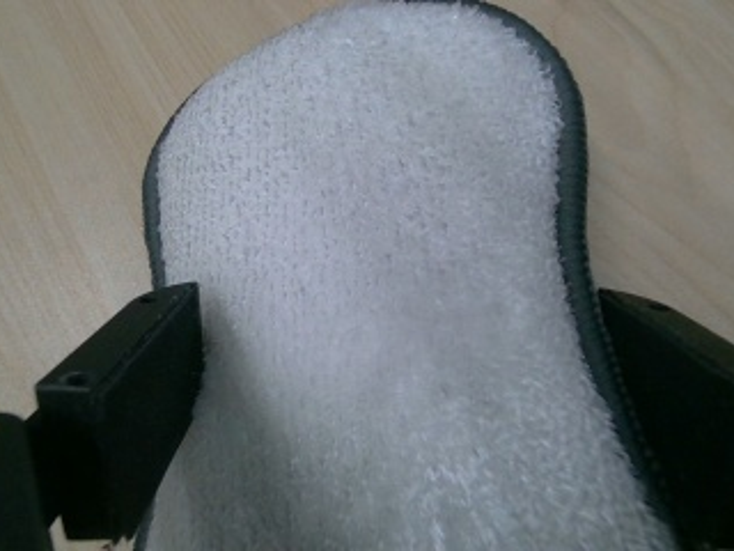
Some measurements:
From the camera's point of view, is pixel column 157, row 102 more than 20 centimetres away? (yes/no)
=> no
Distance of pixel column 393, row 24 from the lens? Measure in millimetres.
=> 112 millimetres.
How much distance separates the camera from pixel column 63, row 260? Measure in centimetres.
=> Its depth is about 12.1 centimetres.
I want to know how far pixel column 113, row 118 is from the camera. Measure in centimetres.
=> 13.5 centimetres from the camera.
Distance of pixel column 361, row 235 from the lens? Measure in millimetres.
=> 92 millimetres, roughly.
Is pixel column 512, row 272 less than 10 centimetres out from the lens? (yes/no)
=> yes
